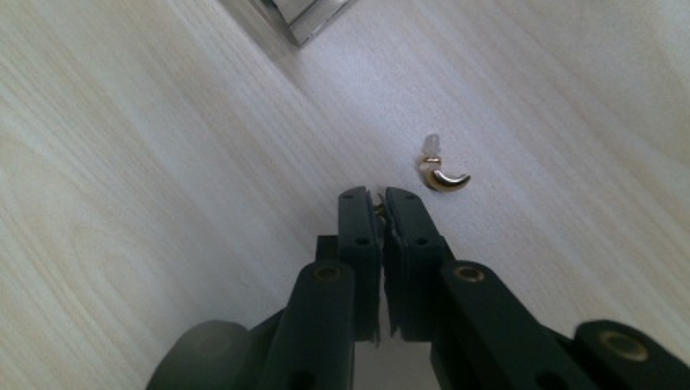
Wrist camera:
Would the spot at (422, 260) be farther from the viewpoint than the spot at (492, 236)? nope
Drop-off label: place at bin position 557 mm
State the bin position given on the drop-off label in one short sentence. The bin position is 557 mm.
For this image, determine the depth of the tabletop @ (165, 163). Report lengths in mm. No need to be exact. 113 millimeters
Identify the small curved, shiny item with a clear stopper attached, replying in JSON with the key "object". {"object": "earring"}
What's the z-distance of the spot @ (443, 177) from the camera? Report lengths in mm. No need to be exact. 107 millimeters
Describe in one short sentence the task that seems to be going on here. A gripper seems to be picking up small gold earrings from a table.
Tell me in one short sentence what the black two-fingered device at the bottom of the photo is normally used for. It is used for gripping and picking up objects.
